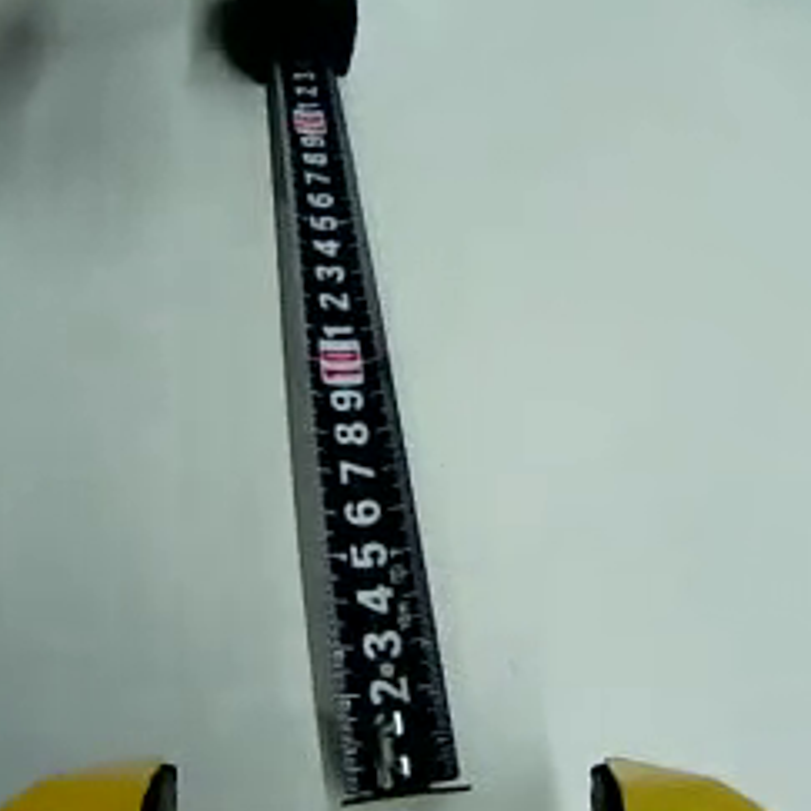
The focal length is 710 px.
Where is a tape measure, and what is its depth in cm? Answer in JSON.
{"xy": [368, 585], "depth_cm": 14.6}
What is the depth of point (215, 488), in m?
0.170
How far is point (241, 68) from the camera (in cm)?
24.9
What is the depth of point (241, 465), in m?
0.173
